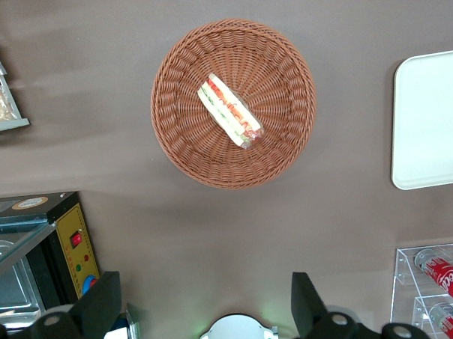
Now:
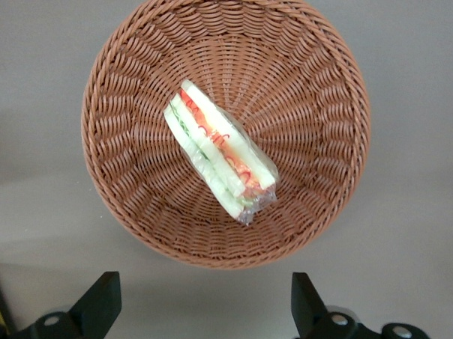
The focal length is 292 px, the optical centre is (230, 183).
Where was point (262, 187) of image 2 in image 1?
[254, 129]
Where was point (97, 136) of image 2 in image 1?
[159, 105]
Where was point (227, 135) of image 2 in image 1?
[235, 104]
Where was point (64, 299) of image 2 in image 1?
[126, 217]
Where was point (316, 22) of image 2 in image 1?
[285, 43]
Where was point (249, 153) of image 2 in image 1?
[247, 113]
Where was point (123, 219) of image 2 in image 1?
[171, 156]
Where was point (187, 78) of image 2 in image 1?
[212, 72]
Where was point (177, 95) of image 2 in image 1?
[205, 82]
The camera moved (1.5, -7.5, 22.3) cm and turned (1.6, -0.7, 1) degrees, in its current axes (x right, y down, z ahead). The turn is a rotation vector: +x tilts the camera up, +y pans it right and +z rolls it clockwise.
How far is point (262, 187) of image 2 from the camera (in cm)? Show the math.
Same point in image 1: (254, 129)
Lens distortion: small
With the camera's turn undone = (254, 129) rotated by (-1.6, 0.7, -1) degrees = (257, 137)
Parallax in y = 137 − 187 = -50 px
Pixels from centre = 137 − 183 = -46 px
Depth = (focal length × move down − pixels from centre × move ahead) ÷ parallax = (292 × (-7.5) − (-46) × 22.3) ÷ (-50) = (-2190 − (-1025.8)) ÷ (-50) = -1164.2 ÷ (-50) = 23.3 cm
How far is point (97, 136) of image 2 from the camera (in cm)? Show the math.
Same point in image 1: (159, 105)
Lens distortion: small
With the camera's turn undone = (159, 105) rotated by (-1.6, 0.7, -1) degrees = (162, 115)
Parallax in x = 162 − 97 = 65 px
Pixels from centre = 162 − 230 = -68 px
Depth = (focal length × move right − pixels from centre × move ahead) ÷ parallax = (292 × 1.5 − (-68) × 22.3) ÷ 65 = (438 − (-1516.4)) ÷ 65 = 1954.4 ÷ 65 = 30.1 cm
